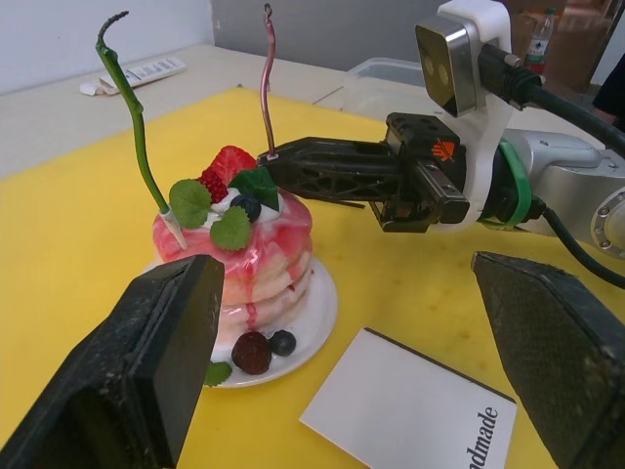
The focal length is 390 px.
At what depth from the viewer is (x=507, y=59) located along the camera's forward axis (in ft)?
0.50

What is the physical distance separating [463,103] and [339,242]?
0.14m

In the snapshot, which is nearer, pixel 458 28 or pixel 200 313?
pixel 200 313

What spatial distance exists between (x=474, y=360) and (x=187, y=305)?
19.6 cm

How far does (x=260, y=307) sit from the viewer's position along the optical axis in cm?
19.7

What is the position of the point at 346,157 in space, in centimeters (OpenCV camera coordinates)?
(1.6, -3.8, 20.3)

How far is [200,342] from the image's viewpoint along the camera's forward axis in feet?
0.26

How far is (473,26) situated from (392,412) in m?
0.18

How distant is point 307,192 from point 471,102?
0.298 feet

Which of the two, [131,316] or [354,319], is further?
[354,319]

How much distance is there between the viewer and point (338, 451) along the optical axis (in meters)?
0.17

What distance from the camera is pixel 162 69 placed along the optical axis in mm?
678

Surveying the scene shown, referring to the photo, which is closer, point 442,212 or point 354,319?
point 442,212

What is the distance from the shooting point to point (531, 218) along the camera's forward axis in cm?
21.9

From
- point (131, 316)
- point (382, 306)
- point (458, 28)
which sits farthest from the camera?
point (382, 306)

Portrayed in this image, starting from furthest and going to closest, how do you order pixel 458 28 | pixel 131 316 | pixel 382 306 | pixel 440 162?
1. pixel 382 306
2. pixel 440 162
3. pixel 458 28
4. pixel 131 316

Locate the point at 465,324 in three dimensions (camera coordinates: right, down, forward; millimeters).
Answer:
(93, 59, 240)

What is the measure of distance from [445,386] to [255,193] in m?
0.14

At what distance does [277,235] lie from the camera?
0.618 feet

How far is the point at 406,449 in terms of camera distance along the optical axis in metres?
0.17

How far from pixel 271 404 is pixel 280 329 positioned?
1.46 inches

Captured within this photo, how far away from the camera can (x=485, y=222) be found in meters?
0.23

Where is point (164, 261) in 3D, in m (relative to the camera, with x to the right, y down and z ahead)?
(-0.074, 0.015, 0.188)
